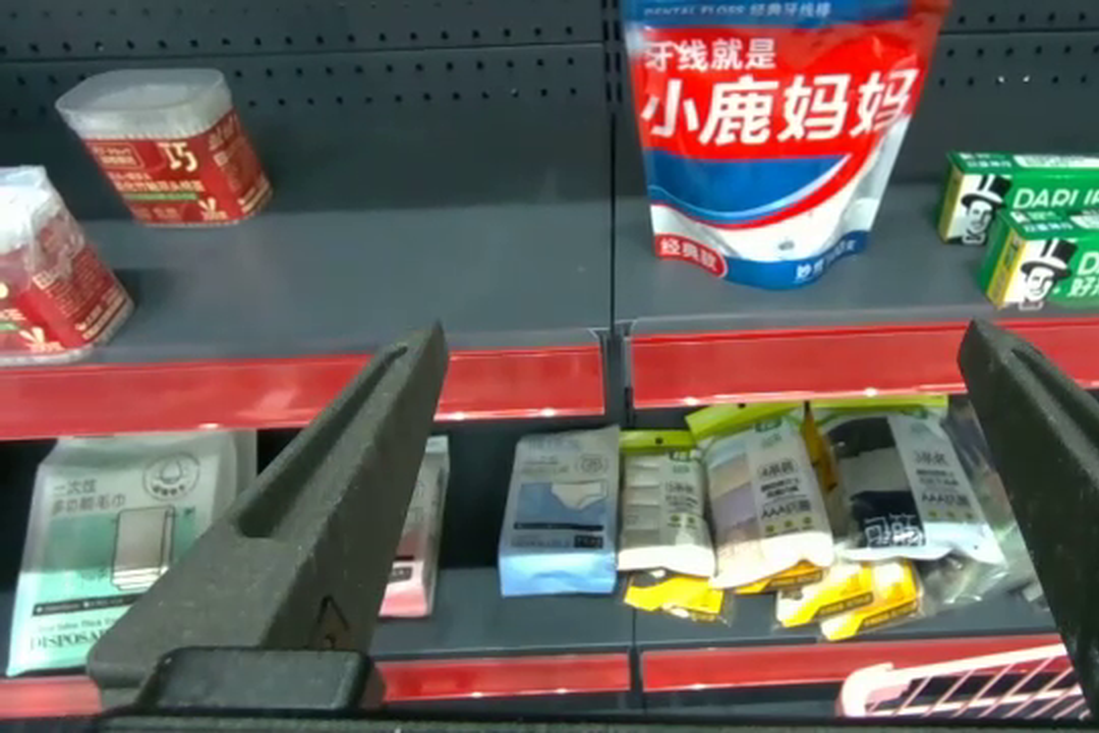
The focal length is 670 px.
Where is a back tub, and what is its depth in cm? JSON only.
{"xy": [174, 143], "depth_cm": 40.7}
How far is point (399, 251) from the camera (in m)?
0.424
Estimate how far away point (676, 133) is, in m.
0.332
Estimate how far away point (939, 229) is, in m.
0.422
